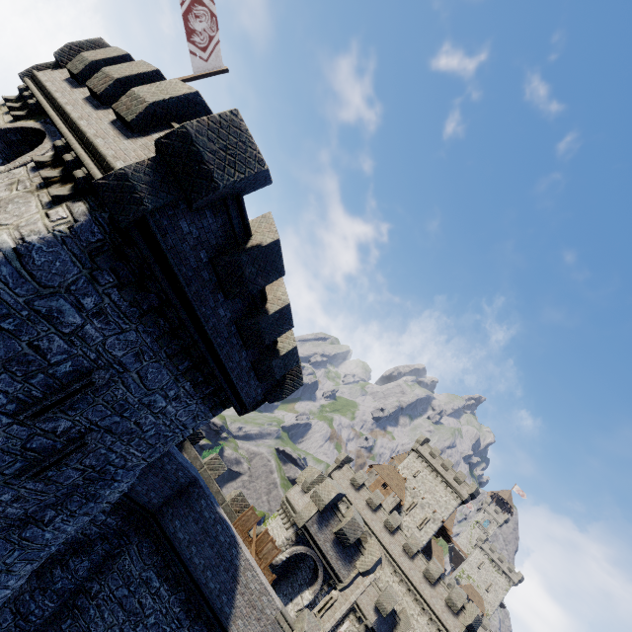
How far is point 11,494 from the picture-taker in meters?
9.02

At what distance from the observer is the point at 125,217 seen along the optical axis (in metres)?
6.08

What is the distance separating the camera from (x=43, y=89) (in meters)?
9.83

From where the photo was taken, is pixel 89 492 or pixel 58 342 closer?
pixel 58 342

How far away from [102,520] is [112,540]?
4.75 feet

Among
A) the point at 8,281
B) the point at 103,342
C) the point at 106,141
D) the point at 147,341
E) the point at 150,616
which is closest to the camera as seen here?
the point at 8,281

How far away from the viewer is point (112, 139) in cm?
714

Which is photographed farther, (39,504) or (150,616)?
(150,616)

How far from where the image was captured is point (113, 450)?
419 inches

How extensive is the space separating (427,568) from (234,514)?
27377mm

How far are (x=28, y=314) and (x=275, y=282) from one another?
635 centimetres

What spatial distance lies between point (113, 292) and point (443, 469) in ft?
193

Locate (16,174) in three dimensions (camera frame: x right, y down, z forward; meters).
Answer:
(-6.94, -3.28, 7.32)

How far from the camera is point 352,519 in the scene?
2264 cm

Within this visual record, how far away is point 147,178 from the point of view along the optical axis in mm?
6137

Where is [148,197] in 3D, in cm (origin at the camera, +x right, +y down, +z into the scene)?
(-325, -231, 613)

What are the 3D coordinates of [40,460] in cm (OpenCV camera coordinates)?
(-778, 409, 894)

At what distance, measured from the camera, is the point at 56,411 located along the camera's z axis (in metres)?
8.31

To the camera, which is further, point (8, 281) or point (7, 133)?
point (7, 133)

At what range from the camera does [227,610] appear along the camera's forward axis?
53.8ft

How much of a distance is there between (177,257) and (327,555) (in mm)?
23738

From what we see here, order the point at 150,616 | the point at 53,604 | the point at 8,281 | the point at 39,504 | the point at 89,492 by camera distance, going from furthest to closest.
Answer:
the point at 150,616 → the point at 53,604 → the point at 89,492 → the point at 39,504 → the point at 8,281

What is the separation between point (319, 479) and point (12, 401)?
73.5ft
